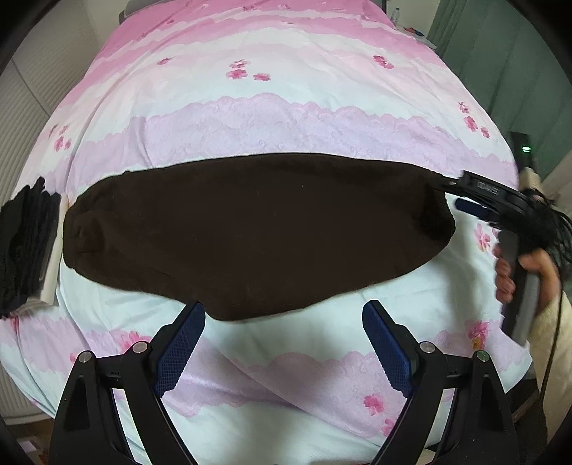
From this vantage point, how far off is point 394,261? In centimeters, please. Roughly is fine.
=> 26 cm
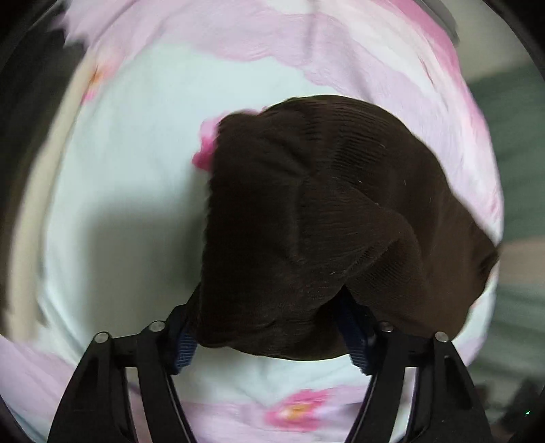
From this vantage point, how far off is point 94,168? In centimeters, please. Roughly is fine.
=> 10 cm
